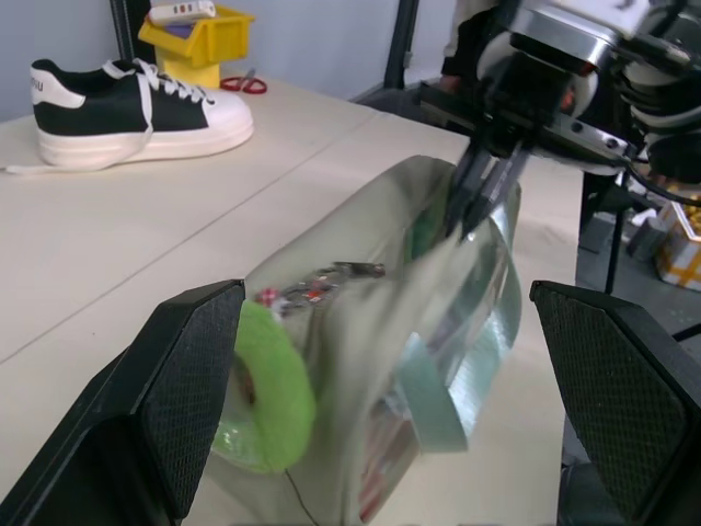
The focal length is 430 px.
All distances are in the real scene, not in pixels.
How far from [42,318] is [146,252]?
0.106 meters

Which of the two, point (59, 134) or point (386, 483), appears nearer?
point (386, 483)

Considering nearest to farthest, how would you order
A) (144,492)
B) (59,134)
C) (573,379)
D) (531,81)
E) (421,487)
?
(144,492) < (573,379) < (531,81) < (421,487) < (59,134)

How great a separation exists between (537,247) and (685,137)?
22.1 cm

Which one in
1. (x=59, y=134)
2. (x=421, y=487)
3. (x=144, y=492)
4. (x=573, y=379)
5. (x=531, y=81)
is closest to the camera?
(x=144, y=492)

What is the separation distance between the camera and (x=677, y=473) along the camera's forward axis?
0.061m

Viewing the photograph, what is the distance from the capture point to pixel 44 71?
458 mm

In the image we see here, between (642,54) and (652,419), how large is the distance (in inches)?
6.72

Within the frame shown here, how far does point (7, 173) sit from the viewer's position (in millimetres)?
493

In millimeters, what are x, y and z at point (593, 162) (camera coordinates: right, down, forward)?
(123, -53, 218)

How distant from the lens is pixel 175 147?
0.554 m

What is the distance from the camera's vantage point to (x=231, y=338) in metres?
0.094

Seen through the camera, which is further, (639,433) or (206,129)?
(206,129)

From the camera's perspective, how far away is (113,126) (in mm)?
502

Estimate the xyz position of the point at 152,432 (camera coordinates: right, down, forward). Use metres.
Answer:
(-0.028, 0.023, 0.060)

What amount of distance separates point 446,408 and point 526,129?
0.145 meters

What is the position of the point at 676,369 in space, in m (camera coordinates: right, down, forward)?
(0.047, 0.015, 0.061)

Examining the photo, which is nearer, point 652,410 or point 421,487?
point 652,410

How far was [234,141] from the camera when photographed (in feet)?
2.000

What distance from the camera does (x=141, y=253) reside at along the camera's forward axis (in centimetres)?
41.5

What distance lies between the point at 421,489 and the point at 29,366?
11.22 inches

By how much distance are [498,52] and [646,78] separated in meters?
0.149

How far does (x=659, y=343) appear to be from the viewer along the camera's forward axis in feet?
0.217
